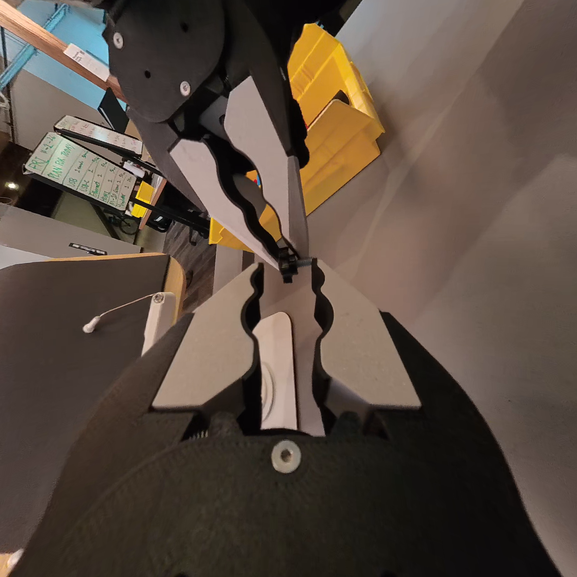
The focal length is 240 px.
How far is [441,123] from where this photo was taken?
0.257 metres

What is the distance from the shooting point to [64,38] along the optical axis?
4.864 m

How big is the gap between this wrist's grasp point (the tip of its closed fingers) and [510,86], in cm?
26.4

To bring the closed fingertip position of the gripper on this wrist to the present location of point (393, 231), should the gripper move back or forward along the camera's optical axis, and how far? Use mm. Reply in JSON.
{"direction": "forward", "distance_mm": 117}

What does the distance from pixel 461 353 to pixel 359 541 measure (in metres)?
0.201

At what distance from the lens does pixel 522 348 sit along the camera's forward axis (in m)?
0.169

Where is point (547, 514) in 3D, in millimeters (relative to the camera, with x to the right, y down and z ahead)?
(153, 134, 143)

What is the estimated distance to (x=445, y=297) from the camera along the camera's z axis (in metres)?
0.213

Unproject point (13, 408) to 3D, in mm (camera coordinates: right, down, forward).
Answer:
(-282, 123, 249)

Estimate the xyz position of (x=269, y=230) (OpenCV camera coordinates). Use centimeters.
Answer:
(-3.1, -9.5, 39.6)

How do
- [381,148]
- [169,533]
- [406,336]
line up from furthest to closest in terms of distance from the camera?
1. [381,148]
2. [406,336]
3. [169,533]

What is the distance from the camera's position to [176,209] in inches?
96.82

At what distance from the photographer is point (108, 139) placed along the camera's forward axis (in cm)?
115.8

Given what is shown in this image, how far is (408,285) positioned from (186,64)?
0.235 meters

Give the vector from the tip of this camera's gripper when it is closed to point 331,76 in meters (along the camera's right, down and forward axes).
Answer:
(0.067, -0.319, 0.230)

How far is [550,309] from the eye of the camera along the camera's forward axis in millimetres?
163

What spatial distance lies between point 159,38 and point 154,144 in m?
0.049

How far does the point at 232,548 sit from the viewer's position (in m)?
0.038

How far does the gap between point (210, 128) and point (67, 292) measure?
292mm

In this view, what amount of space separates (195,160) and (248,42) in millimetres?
62

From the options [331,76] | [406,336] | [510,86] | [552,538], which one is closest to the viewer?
[406,336]

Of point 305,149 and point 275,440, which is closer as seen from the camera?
point 275,440

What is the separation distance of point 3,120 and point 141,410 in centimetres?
818.9

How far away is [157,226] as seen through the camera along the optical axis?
283.5 centimetres

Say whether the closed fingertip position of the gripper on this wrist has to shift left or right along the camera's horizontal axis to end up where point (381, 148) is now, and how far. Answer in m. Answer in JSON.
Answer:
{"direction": "right", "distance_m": 0.120}

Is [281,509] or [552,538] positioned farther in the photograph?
[552,538]

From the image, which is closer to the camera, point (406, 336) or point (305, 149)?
point (406, 336)
